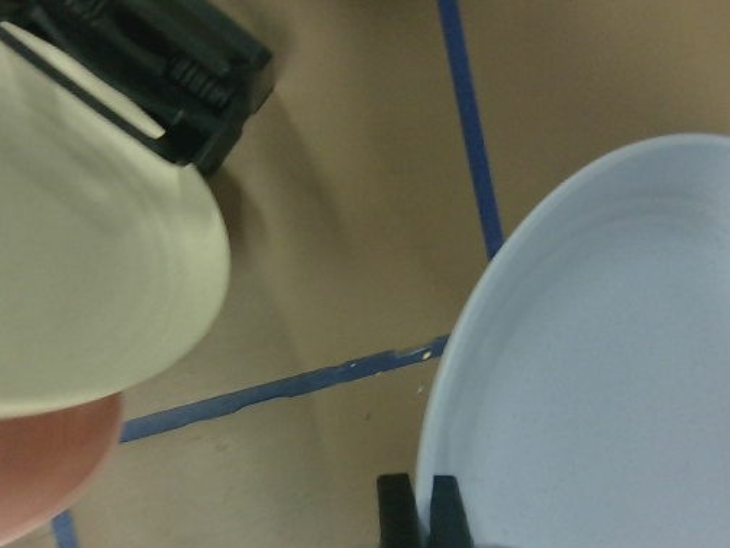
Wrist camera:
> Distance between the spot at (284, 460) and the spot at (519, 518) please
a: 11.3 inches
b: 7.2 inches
b
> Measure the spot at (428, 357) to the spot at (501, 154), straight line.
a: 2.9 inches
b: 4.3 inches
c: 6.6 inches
b
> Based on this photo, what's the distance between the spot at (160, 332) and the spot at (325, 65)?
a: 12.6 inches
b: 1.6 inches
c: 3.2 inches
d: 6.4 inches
d
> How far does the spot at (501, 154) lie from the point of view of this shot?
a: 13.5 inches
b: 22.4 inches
a
